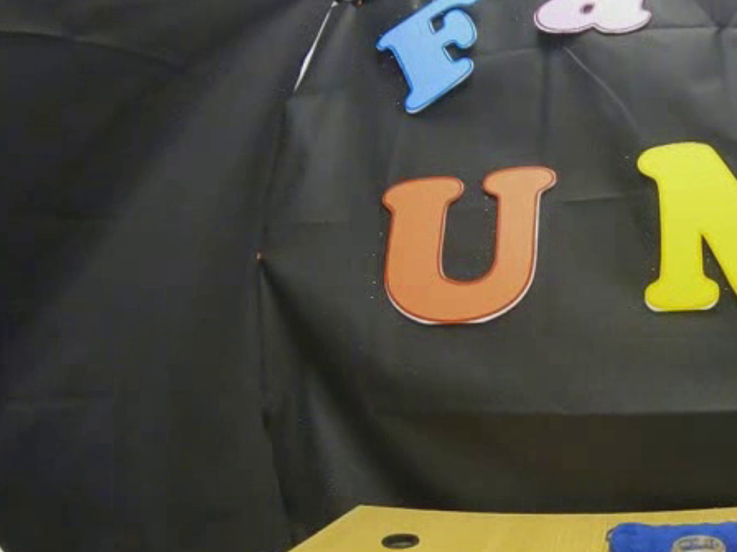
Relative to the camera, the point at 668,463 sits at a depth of 58.7 centimeters.
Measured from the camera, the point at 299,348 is 94.5 centimeters away.
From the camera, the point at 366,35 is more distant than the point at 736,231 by 50.0 centimeters.
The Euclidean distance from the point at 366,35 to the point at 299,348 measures 75.1 centimeters.
